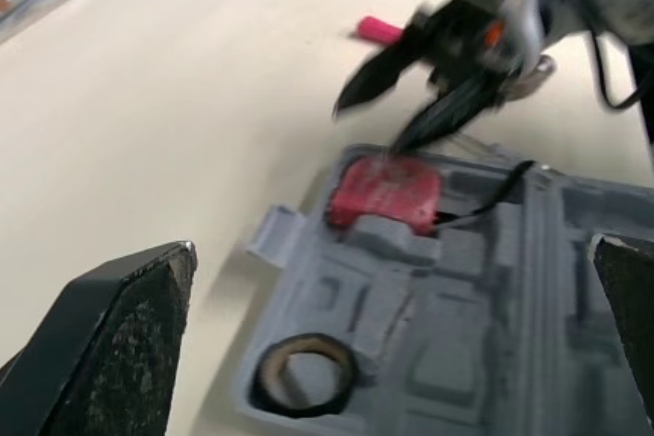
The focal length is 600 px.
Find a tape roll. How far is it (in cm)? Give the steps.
Pixel: (270, 373)
Opposite edges: (258, 364), (354, 387)
Size in pixels = √((354 - 258)² + (387 - 364)²) = 99 px
True size ≈ 4.1 cm
Depth = focal length · true size / size in pixels = 600 · 4.1 / 99 = 24.8 cm
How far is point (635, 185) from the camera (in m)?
0.343
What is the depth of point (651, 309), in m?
0.086
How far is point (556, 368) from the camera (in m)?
0.249
